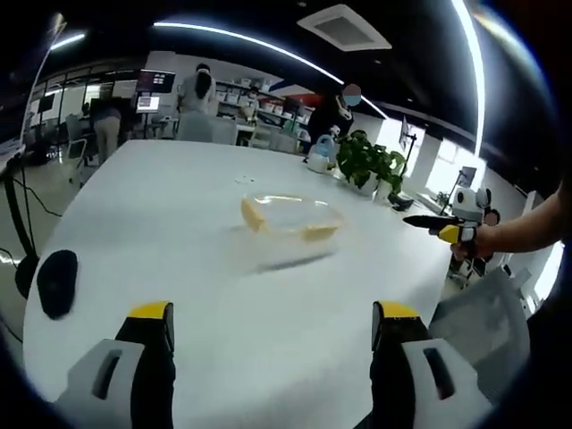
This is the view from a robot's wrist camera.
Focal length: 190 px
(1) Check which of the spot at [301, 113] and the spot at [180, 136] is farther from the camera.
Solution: spot at [301, 113]
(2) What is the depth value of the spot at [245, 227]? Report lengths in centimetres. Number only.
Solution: 34.8
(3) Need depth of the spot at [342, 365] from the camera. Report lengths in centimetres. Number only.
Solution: 15.3
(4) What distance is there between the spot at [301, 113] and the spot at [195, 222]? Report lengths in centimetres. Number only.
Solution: 500.8
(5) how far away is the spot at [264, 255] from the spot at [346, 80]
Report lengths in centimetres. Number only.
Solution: 585.5
